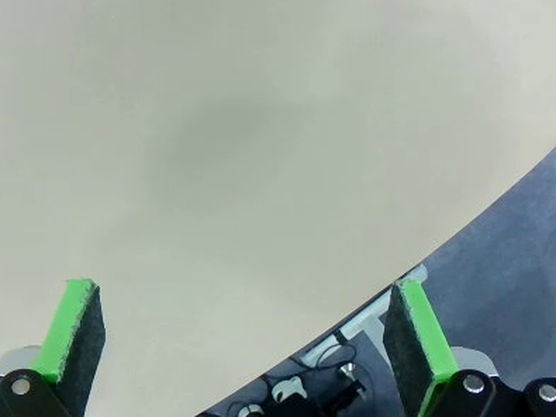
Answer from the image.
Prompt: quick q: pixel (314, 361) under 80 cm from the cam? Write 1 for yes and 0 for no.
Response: 0

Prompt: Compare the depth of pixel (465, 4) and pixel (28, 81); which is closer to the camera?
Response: Pixel (28, 81)

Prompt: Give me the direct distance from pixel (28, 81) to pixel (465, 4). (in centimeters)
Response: 31.8 cm

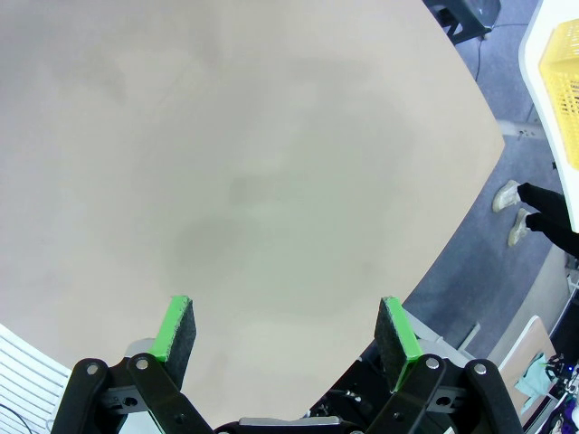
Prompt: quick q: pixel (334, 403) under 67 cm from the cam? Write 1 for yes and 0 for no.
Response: 0

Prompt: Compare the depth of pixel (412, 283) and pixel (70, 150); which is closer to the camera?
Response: Pixel (70, 150)

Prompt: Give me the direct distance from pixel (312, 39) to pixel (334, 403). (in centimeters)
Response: 155.1 cm

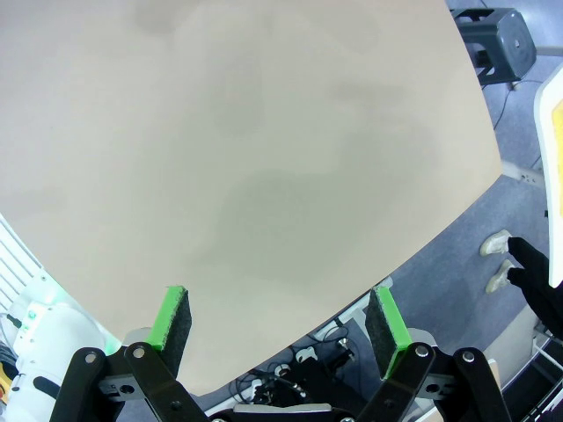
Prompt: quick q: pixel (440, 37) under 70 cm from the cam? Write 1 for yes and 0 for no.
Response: 1

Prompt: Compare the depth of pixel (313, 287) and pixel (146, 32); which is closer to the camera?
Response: Pixel (146, 32)

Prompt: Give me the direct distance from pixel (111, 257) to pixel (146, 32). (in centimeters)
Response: 23.9 cm

